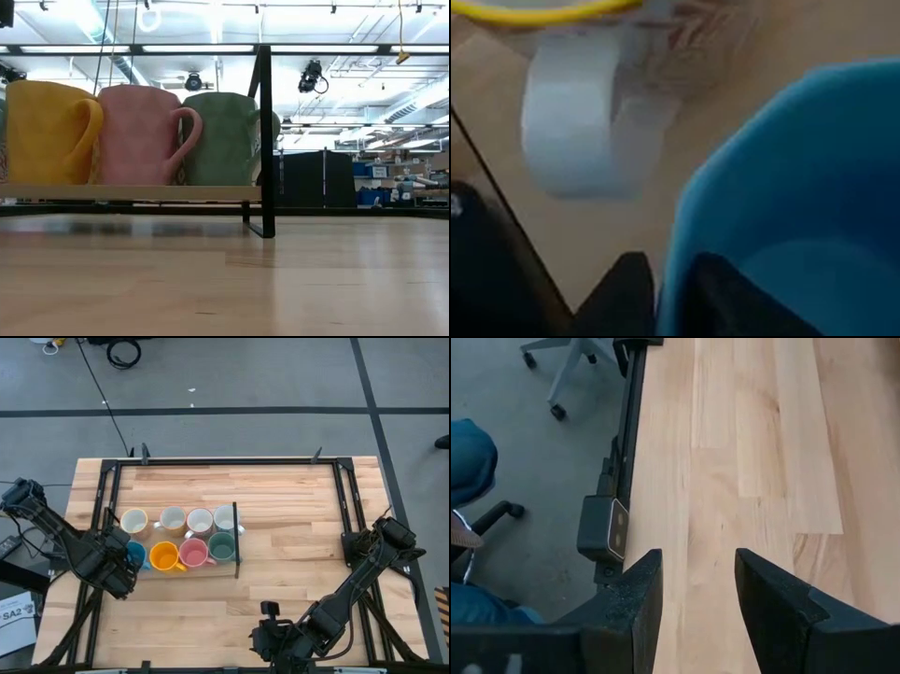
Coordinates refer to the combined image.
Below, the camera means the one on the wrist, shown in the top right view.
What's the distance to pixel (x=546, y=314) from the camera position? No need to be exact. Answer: 225 mm
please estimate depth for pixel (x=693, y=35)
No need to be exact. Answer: 133 mm
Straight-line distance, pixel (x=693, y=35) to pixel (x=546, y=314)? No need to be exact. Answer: 130 mm
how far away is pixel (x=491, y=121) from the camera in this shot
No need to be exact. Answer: 228 mm
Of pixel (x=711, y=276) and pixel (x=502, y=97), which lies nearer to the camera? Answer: Pixel (x=711, y=276)
